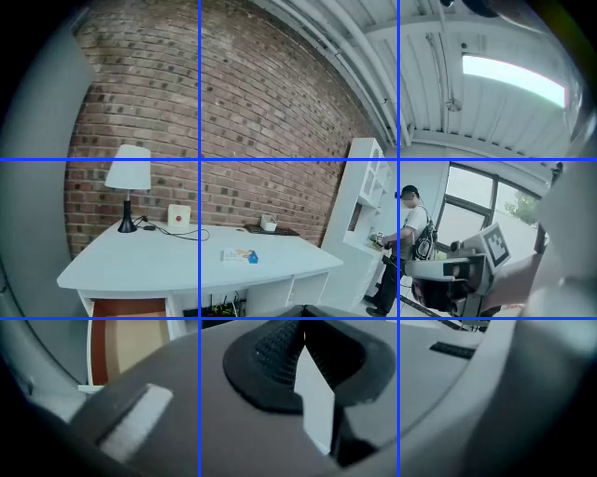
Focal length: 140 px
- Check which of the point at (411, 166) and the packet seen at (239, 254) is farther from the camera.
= point at (411, 166)
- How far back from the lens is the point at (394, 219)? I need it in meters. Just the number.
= 2.03
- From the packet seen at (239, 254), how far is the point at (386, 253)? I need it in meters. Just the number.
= 1.52
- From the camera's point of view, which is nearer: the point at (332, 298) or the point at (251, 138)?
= point at (251, 138)
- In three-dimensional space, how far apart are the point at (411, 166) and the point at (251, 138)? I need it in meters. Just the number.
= 2.46
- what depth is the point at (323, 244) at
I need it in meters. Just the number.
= 1.61
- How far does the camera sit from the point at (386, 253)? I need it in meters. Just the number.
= 1.44
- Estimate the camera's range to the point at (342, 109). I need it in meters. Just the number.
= 1.17
